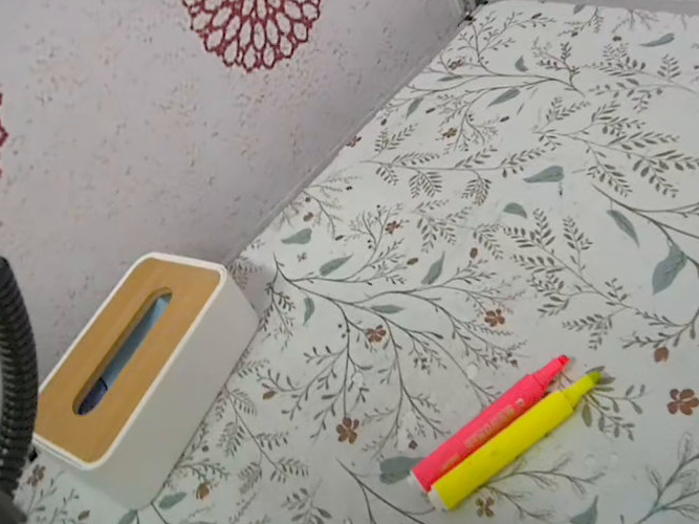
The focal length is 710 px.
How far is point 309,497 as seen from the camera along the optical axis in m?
0.480

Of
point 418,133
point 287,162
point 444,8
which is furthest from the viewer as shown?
point 444,8

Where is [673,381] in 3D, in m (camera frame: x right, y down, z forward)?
(0.184, 0.062, 0.432)

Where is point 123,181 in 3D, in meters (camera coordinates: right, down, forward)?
(-0.222, -0.075, 0.662)

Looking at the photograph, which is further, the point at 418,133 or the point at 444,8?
the point at 444,8

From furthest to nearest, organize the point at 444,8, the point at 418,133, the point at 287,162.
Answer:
1. the point at 444,8
2. the point at 287,162
3. the point at 418,133

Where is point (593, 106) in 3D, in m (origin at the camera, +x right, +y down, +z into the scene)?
(0.203, -0.127, 0.605)

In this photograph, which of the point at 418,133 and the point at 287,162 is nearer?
the point at 418,133

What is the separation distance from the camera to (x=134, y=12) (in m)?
0.612

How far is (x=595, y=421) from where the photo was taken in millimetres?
435

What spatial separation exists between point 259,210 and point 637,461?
0.468m

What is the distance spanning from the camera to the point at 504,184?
589 millimetres

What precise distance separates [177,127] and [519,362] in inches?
15.38

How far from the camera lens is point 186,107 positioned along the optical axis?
0.676 m

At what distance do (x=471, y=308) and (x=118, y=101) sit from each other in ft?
1.193

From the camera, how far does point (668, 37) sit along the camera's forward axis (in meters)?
0.623

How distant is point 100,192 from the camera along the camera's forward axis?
0.650 m

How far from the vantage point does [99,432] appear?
511 millimetres

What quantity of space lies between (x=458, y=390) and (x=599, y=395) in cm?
8.8

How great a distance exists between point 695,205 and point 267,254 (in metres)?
0.353

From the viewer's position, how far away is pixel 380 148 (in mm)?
693

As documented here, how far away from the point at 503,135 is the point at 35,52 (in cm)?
41.4
